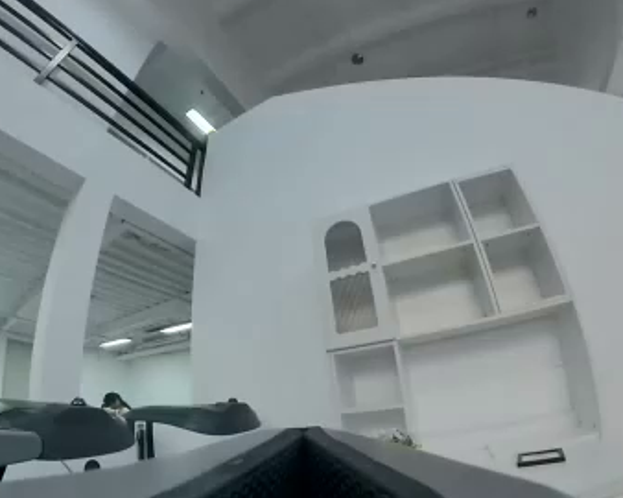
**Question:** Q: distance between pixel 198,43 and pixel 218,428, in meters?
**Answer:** 4.61m.

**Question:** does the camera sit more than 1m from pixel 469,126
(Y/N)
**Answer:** Y.

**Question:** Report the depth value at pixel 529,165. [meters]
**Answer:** 1.30m.

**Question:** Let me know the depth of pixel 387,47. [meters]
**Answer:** 4.14m.

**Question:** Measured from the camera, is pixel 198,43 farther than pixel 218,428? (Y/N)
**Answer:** Y.

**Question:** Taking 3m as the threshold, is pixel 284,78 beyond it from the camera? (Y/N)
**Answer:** Y.

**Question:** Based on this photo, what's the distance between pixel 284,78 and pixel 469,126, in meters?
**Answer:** 4.13m.

